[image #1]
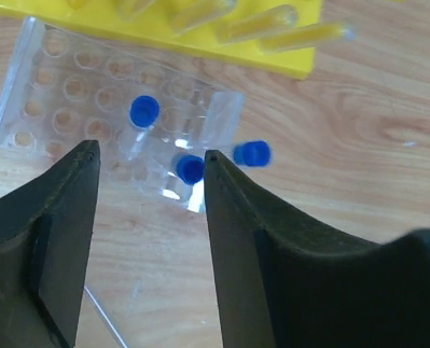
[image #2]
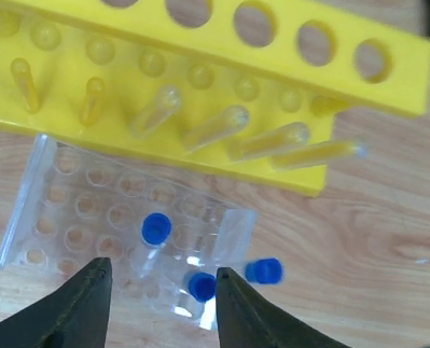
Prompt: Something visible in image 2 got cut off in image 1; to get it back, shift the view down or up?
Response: up

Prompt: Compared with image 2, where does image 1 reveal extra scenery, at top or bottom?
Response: bottom

